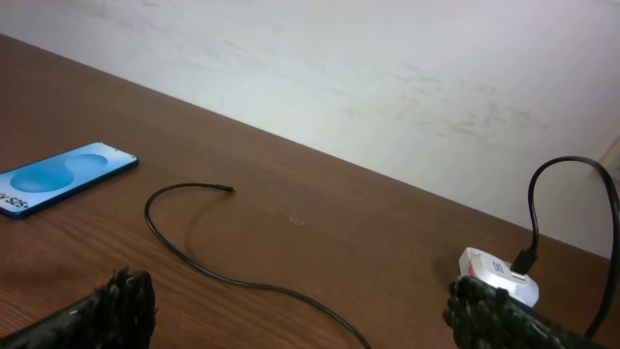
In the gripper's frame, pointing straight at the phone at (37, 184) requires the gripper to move down.
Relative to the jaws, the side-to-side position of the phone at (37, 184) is 12 in to the left.
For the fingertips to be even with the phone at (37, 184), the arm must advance 9 in.
